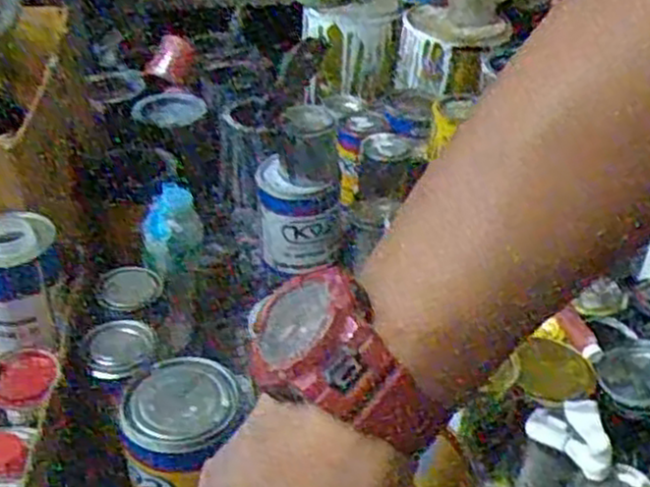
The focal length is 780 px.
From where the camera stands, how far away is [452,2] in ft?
3.96

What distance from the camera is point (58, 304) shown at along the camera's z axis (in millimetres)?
708

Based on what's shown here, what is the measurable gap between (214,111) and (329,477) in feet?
2.94

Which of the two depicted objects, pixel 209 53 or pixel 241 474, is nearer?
pixel 241 474

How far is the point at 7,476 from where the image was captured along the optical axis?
2.100ft

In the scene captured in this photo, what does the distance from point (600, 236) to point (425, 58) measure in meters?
0.92

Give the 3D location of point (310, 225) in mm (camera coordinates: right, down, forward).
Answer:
(-18, -22, 959)

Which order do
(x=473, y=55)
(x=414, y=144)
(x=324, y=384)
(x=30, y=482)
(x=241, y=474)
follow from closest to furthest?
(x=324, y=384)
(x=241, y=474)
(x=30, y=482)
(x=414, y=144)
(x=473, y=55)

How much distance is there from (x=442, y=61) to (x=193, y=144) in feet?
1.38

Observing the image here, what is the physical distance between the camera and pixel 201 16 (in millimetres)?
1185

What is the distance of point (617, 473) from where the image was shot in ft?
2.25

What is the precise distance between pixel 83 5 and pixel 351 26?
40.4 cm

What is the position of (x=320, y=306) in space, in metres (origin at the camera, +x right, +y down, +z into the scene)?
(-0.002, 0.023, 0.284)

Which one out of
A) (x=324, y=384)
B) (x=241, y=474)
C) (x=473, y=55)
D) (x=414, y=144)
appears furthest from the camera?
(x=473, y=55)

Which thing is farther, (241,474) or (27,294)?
(27,294)

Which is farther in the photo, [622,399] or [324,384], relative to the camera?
[622,399]

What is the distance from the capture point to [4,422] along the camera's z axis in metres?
0.67

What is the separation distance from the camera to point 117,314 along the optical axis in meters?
0.73

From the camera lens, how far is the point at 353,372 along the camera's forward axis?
0.898 feet

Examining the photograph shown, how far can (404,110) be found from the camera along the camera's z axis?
1.14 metres

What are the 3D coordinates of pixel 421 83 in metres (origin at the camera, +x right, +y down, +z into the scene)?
(0.145, -0.241, 1.189)

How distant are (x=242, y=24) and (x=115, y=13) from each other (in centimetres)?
24.2

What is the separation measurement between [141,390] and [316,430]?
412 millimetres
